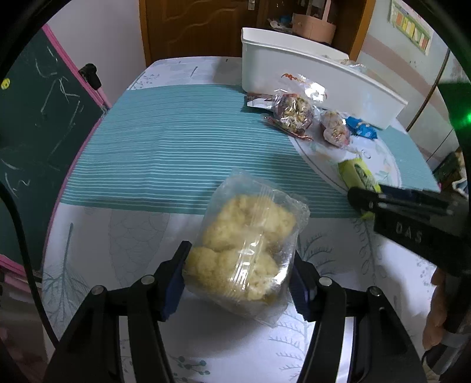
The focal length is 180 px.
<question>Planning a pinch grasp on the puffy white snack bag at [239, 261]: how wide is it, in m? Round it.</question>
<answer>About 0.06 m, judging by the image.</answer>
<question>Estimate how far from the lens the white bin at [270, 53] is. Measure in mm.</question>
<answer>It's about 169 mm away.</answer>
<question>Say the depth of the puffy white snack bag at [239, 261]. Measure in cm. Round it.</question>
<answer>9 cm.</answer>
